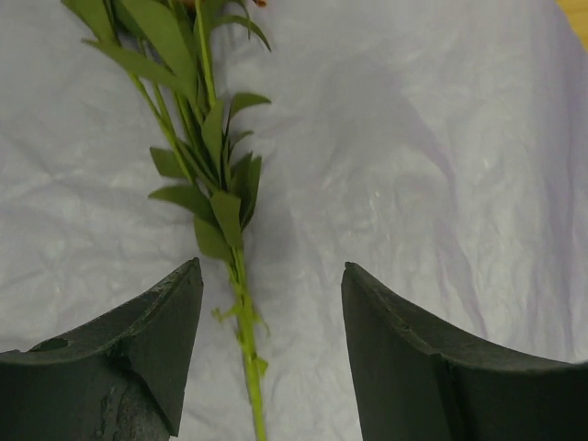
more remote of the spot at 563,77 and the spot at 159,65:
the spot at 563,77
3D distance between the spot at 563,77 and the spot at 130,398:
238 mm
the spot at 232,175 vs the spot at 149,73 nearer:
the spot at 149,73
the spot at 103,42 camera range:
156 mm
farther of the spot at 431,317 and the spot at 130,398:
the spot at 431,317
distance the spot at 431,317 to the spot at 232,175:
117 mm
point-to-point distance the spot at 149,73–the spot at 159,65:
6 mm
